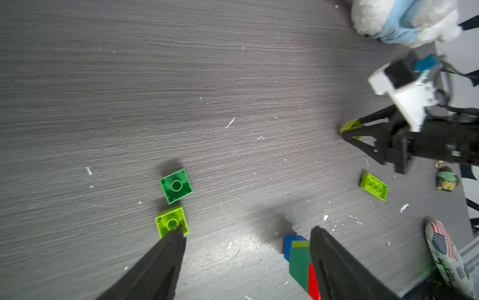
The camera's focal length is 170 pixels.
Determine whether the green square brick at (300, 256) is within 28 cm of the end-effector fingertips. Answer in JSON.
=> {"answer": true}
